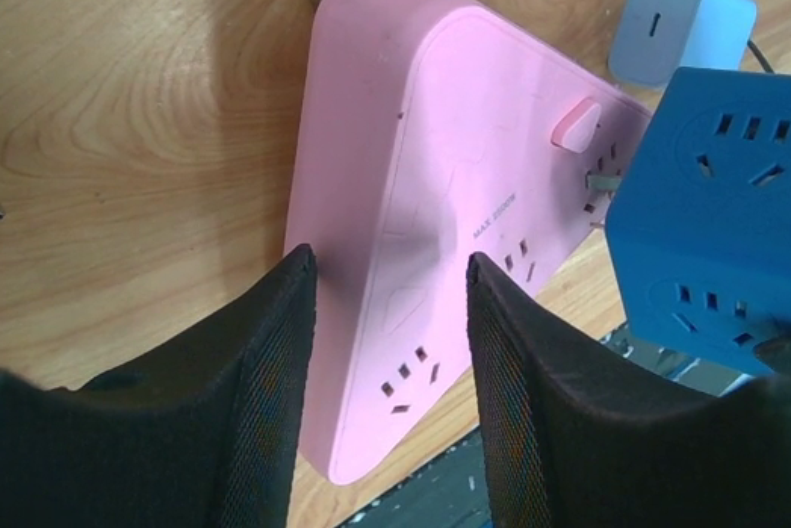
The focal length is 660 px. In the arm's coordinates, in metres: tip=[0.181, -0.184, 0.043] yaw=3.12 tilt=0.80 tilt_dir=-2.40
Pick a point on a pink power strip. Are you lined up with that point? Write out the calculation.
Pink power strip: at (459, 123)
Spot straight below the gripper: (389, 255)
Gap right in the image ≈ 0.011 m
Gap up in the image ≈ 0.031 m
Image right, in the arm's axes = (cos(yaw), sin(yaw)) = (cos(3.12), sin(3.12)) = (-1.000, 0.022)
Image up, in the arm's axes = (-sin(yaw), cos(yaw)) = (-0.022, -1.000)
Move = gap right · image right + gap up · image up = 0.011 · (-1.000, 0.022) + 0.031 · (-0.022, -1.000) = (-0.012, -0.031) m
New position = tip + move = (0.181, -0.184) + (-0.012, -0.031) = (0.169, -0.215) m
Distance to move = √((-0.012)² + (-0.031)²) = 0.033 m
Lined up (within 0.02 m)? 0.033 ≥ 0.02, so no
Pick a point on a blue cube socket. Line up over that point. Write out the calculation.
Blue cube socket: at (770, 209)
Spot straight below the gripper: (389, 255)
Gap right in the image ≈ 0.068 m
Gap up in the image ≈ 0.013 m
Image right, in the arm's axes = (cos(yaw), sin(yaw)) = (cos(3.12), sin(3.12)) = (-1.000, 0.022)
Image up, in the arm's axes = (-sin(yaw), cos(yaw)) = (-0.022, -1.000)
Move = gap right · image right + gap up · image up = 0.068 · (-1.000, 0.022) + 0.013 · (-0.022, -1.000) = (-0.068, -0.012) m
New position = tip + move = (0.181, -0.184) + (-0.068, -0.012) = (0.113, -0.196) m
Distance to move = √((-0.068)² + (-0.012)²) = 0.069 m
Lined up already (within 0.02 m)? 0.069 ≥ 0.02, so no
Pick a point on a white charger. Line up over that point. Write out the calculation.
White charger: at (685, 24)
Spot straight below the gripper: (389, 255)
Gap right in the image ≈ 0.126 m
Gap up in the image ≈ 0.043 m
Image right, in the arm's axes = (cos(yaw), sin(yaw)) = (cos(3.12), sin(3.12)) = (-1.000, 0.022)
Image up, in the arm's axes = (-sin(yaw), cos(yaw)) = (-0.022, -1.000)
Move = gap right · image right + gap up · image up = 0.126 · (-1.000, 0.022) + 0.043 · (-0.022, -1.000) = (-0.127, -0.040) m
New position = tip + move = (0.181, -0.184) + (-0.127, -0.040) = (0.054, -0.224) m
Distance to move = √((-0.127)² + (-0.040)²) = 0.133 m
Lined up already (within 0.02 m)? 0.133 ≥ 0.02, so no
